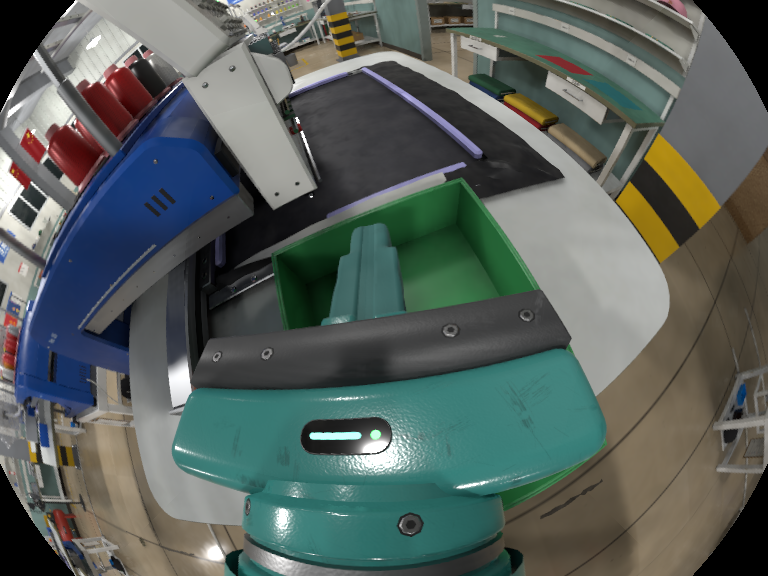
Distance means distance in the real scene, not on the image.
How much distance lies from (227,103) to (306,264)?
7.99 inches

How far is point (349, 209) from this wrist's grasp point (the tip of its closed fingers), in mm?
204

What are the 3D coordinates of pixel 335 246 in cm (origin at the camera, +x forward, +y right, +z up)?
(27.9, -5.4, 4.7)

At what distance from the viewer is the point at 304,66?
341.9 cm

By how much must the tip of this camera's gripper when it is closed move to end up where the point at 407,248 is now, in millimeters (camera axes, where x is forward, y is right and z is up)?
(169, 36, 21)

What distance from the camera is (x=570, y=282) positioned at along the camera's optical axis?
0.27 metres

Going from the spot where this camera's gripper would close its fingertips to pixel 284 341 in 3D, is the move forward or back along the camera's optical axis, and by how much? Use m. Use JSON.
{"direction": "back", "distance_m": 0.082}

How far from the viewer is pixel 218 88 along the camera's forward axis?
5.89 inches

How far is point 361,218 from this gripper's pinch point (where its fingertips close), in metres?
0.11

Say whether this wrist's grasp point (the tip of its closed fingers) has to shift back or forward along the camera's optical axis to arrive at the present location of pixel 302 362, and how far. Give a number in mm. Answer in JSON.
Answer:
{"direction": "back", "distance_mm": 89}

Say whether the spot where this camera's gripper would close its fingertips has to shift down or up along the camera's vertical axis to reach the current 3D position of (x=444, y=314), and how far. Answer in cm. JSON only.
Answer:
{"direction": "down", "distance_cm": 3.6}

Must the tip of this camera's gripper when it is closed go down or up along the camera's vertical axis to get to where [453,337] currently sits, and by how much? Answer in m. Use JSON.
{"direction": "down", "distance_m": 0.041}

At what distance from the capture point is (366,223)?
26.4cm

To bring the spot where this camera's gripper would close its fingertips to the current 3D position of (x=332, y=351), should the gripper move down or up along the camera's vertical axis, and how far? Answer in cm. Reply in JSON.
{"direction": "down", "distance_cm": 4.5}

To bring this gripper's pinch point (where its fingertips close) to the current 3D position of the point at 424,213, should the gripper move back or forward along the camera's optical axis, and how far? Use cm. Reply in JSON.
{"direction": "forward", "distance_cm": 13.3}

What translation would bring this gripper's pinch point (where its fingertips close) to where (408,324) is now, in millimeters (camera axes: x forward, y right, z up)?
(-85, 13, -38)

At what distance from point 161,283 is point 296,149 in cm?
42.0

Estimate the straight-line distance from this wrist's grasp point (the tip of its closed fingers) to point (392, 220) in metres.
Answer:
0.13

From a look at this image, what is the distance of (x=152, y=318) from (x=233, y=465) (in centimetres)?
54.1

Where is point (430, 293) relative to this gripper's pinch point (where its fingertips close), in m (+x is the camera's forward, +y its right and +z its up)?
(0.140, 0.060, -0.035)
